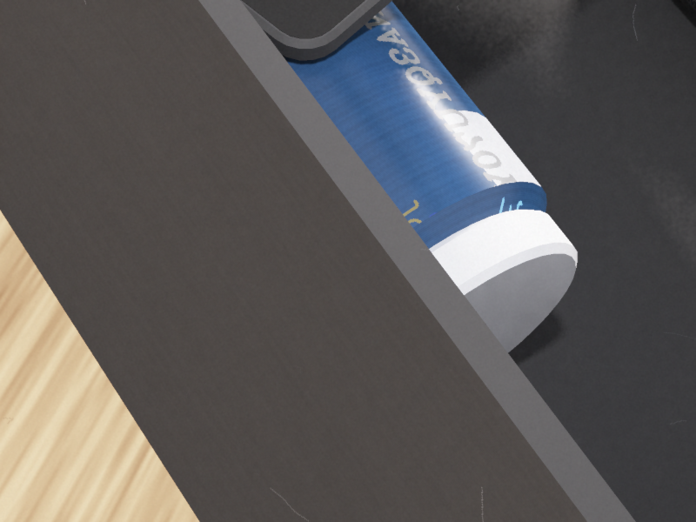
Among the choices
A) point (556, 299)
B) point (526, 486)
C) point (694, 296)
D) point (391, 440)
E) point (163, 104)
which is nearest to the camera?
point (526, 486)

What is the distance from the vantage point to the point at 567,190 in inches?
21.30

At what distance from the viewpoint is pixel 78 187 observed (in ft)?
1.362

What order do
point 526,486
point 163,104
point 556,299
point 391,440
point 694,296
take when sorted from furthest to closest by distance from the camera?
point 694,296 > point 556,299 > point 163,104 > point 391,440 > point 526,486

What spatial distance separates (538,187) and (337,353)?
10.0cm

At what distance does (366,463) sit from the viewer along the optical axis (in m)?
0.352

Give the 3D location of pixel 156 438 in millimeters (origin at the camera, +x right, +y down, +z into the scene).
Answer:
(-50, 46, 420)

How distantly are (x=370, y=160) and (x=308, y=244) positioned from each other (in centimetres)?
6.5

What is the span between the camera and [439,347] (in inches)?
12.68

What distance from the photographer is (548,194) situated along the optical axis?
1.759 ft

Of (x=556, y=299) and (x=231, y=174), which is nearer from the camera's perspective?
(x=231, y=174)

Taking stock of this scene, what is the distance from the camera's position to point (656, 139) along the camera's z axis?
1.888 feet

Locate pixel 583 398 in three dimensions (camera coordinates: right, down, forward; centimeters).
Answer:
(7.0, 4.1, 48.6)

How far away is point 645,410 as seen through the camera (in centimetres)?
49.2

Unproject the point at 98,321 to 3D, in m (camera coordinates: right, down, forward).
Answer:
(-0.065, 0.016, 0.426)

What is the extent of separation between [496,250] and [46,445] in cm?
12.4

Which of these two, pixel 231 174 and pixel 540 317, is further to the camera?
pixel 540 317

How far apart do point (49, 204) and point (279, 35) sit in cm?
7.7

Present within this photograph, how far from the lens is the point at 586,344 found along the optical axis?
0.500 meters

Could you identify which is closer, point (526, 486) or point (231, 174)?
point (526, 486)

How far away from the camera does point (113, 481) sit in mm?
412

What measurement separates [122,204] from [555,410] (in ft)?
0.497

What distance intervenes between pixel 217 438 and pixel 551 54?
245 mm
